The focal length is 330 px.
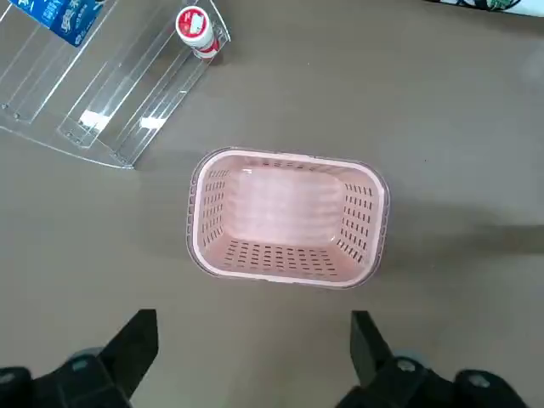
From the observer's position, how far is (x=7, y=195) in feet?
2.14

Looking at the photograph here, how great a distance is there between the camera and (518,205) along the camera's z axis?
682mm

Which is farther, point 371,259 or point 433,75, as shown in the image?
point 433,75

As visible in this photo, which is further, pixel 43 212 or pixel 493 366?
pixel 493 366

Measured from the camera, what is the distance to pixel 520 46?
64.1 centimetres

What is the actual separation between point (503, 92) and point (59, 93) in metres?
0.87

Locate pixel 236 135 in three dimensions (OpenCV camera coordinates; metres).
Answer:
(-0.072, -0.144, 0.651)

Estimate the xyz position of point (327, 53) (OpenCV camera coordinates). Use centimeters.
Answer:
(10.5, -30.1, 63.4)

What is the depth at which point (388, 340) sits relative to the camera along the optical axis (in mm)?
713

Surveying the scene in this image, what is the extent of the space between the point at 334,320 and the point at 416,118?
1.474ft

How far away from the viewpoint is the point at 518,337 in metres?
0.72

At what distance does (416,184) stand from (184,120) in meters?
0.48

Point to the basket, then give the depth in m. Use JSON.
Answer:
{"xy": [289, 158], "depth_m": 0.492}

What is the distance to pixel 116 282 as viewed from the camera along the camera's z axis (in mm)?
683

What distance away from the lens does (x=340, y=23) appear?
24.71 inches

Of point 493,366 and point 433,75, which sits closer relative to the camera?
point 433,75

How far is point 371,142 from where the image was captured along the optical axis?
65.9 cm

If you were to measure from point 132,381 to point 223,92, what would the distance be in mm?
598
